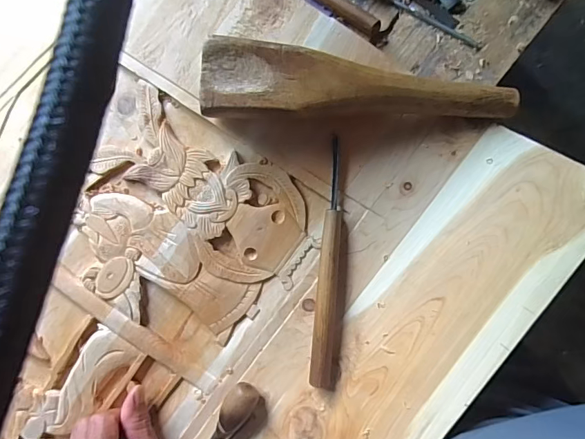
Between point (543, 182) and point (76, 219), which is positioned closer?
point (543, 182)

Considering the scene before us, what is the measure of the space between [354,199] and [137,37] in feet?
0.853

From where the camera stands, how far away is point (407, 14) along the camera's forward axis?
0.427 metres

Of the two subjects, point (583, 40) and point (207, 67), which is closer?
point (207, 67)

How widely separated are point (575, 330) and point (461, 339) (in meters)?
0.641

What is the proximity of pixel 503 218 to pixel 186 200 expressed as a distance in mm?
290

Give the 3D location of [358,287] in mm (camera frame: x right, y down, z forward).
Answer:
(64, 64, 398)

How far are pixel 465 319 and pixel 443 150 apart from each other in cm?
15.4

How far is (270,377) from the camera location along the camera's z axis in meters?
0.414

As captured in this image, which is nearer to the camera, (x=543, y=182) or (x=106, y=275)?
(x=543, y=182)

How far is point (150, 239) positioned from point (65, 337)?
0.130 metres

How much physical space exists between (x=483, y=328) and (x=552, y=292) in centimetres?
6.4

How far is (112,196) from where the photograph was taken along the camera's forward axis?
1.339 ft

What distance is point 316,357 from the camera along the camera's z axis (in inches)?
15.12

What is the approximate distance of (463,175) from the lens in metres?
0.380

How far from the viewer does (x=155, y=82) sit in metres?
0.400

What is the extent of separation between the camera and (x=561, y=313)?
2.724 ft

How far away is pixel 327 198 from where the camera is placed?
40.3cm

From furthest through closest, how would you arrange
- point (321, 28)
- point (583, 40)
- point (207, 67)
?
point (583, 40), point (321, 28), point (207, 67)

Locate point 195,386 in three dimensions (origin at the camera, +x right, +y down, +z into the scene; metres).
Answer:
(-0.094, 0.164, 0.426)

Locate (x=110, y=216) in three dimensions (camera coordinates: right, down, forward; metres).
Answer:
(-0.172, -0.003, 0.409)

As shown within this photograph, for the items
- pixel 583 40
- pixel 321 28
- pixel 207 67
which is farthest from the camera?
pixel 583 40

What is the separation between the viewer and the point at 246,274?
0.412 meters
